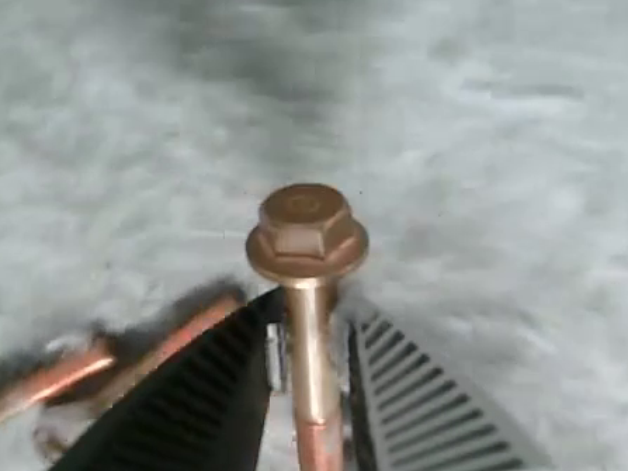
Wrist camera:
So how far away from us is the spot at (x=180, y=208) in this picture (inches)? 6.2 in
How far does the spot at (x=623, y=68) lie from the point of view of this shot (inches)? 5.3 in
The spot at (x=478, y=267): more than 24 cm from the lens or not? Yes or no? No
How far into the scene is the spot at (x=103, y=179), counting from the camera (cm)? 15.4 cm
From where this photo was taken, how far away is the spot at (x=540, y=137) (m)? 0.143 m
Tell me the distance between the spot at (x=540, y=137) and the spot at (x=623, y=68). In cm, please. 2.2 cm
